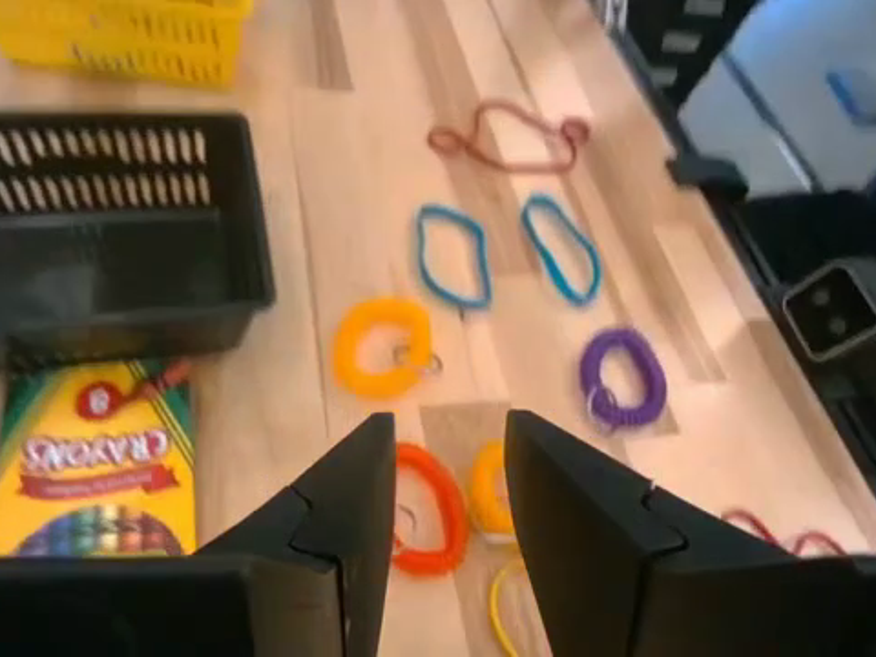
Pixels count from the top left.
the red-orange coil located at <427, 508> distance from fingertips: 0.15 meters
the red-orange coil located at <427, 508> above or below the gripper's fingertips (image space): below
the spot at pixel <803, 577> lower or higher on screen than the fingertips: lower
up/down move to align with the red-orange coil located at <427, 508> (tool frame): 0.10 meters down
